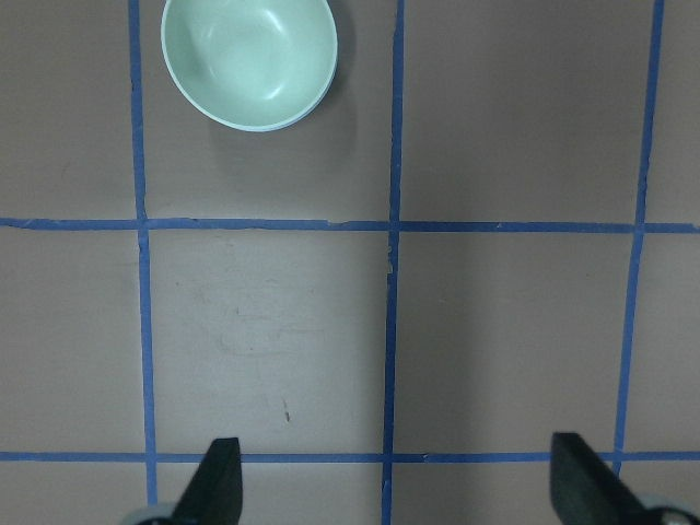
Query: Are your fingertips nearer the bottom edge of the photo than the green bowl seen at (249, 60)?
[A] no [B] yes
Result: [B]
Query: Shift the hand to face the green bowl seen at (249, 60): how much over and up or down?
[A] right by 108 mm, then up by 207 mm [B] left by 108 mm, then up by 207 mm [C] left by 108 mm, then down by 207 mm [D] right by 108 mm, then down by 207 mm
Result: [B]
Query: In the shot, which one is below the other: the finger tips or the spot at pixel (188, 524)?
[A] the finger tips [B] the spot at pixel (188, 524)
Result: [B]
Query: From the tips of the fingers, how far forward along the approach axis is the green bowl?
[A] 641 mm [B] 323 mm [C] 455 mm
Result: [B]
